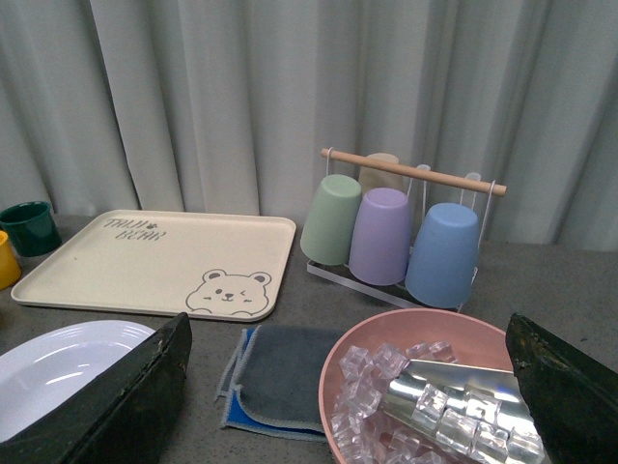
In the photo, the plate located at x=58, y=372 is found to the left of the gripper.
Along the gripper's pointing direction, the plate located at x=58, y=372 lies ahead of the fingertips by 21 centimetres.
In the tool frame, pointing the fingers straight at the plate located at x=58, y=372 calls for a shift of 28 centimetres left and 27 centimetres down.
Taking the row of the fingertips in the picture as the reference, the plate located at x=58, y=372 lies below it.
